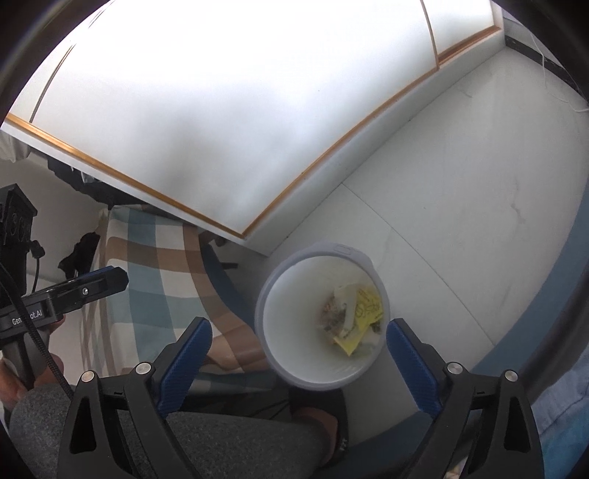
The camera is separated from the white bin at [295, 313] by 41.4 cm.
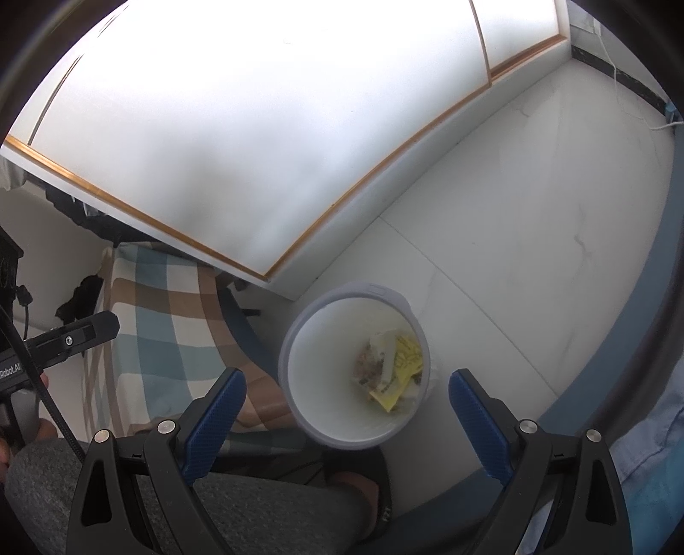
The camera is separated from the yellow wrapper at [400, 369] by 44.9 cm.
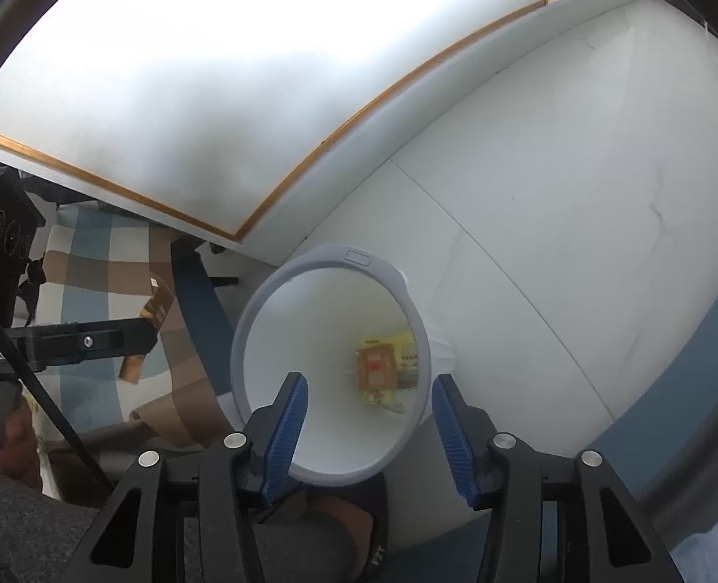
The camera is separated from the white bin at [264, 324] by 30.0 cm.
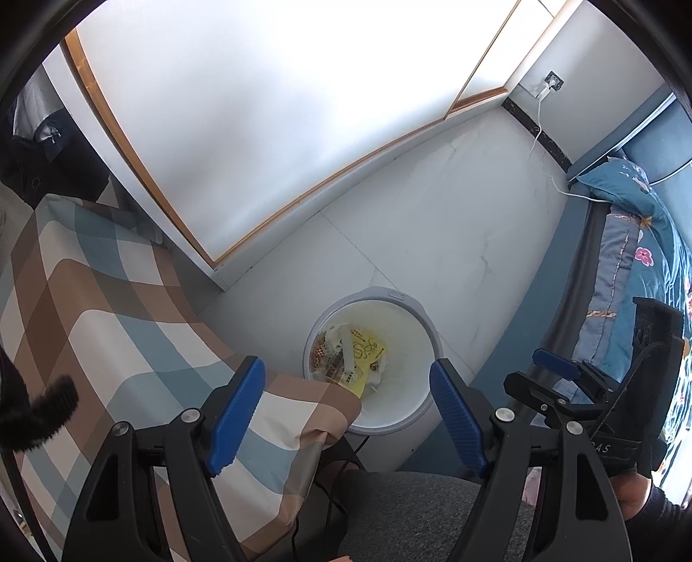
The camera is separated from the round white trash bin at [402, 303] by 37.2 cm.
